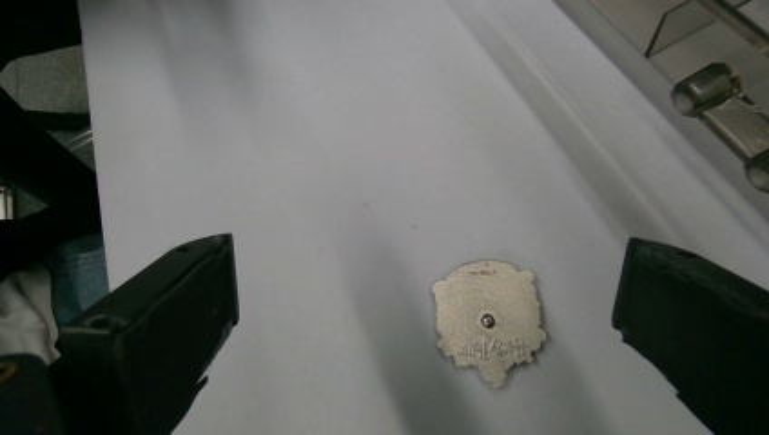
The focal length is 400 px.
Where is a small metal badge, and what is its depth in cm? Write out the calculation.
Pixel: (486, 303)
Endpoints: (486, 261), (494, 386)
Apparent size = sqrt((494 - 486)**2 + (386 - 261)**2) = 125 px
Real size ~ 4.1 cm
Distance = focal length * real size / apparent size = 400 * 4.1 / 125 = 13.1 cm
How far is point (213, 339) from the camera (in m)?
0.077
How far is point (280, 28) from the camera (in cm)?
20.5
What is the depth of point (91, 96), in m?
0.219
